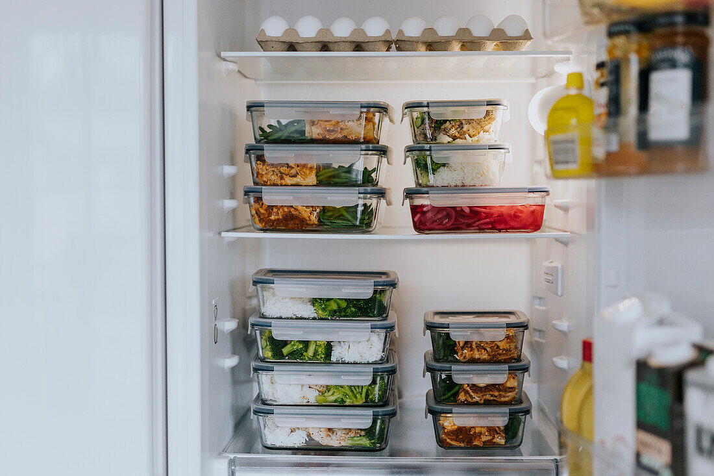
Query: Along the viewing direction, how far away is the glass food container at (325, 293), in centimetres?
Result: 133.0
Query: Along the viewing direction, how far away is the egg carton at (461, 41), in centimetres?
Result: 131.1
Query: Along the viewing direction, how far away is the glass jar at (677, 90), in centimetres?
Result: 87.7
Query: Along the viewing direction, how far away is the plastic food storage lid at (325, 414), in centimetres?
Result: 130.9
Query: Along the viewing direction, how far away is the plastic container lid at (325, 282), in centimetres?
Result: 132.6
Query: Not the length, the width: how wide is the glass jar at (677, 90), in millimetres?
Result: 61
